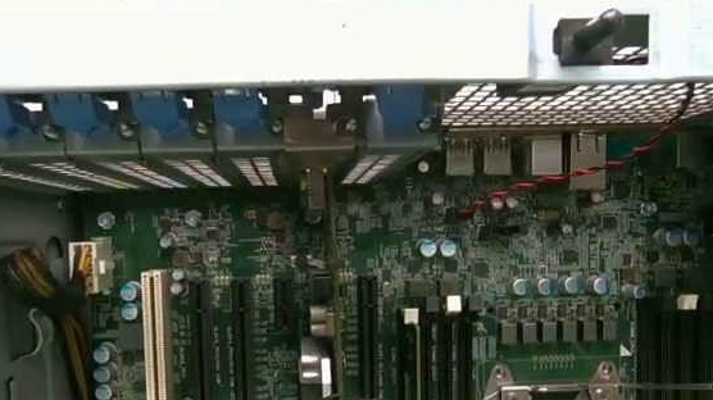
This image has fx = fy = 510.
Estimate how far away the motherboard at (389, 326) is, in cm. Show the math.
Real size ≈ 31.1 cm
Endpoints: (92, 326), (712, 326)
Size in pixels = 712 - 92 = 620 px
Distance = focal length × real size / size in pixels = 510 × 31.1 / 620 = 25.6 cm
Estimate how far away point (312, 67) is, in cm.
9.7
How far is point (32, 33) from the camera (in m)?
0.09
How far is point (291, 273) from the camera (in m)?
0.25
